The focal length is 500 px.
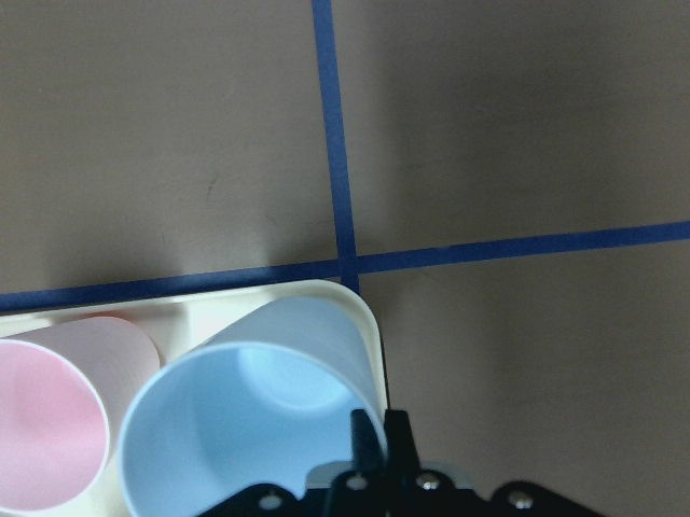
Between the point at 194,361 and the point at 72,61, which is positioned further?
the point at 72,61

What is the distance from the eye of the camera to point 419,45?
0.259 meters

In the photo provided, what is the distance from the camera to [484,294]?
27.7 cm

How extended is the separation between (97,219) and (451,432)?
0.231m

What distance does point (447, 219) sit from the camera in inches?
10.69

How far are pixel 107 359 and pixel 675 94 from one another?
1.018 ft

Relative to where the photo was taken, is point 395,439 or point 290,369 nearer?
point 395,439

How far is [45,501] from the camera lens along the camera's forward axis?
8.29 inches

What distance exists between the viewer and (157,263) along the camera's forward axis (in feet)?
0.906

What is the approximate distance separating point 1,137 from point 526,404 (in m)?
0.325

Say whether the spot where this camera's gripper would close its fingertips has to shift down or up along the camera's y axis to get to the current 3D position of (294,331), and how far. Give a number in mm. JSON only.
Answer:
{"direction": "up", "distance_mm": 35}

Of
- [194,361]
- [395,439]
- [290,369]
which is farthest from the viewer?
[290,369]

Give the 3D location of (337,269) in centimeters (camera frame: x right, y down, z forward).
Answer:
(-0.5, 0.5, 27.6)

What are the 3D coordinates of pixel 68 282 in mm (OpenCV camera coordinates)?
(-155, 12, 278)

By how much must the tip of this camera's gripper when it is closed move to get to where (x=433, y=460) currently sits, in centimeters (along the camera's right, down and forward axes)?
(3.8, 5.9, 13.0)

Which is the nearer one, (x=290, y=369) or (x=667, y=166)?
(x=290, y=369)

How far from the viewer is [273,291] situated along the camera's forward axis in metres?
0.273

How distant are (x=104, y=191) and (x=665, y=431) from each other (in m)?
0.344

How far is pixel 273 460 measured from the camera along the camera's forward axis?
0.599 feet

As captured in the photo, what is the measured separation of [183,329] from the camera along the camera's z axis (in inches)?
10.97

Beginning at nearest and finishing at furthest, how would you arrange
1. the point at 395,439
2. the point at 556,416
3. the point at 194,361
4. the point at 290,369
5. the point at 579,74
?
the point at 395,439
the point at 194,361
the point at 290,369
the point at 579,74
the point at 556,416

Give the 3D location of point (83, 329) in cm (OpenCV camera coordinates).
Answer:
(-12.4, 3.2, 23.4)

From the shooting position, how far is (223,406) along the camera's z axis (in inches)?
7.38

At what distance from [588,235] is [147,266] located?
0.242 metres

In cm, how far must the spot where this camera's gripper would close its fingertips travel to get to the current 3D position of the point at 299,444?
4.7

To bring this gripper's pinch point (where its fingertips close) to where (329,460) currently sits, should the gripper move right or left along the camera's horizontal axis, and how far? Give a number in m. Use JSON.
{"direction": "left", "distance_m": 0.019}

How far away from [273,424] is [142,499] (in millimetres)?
65
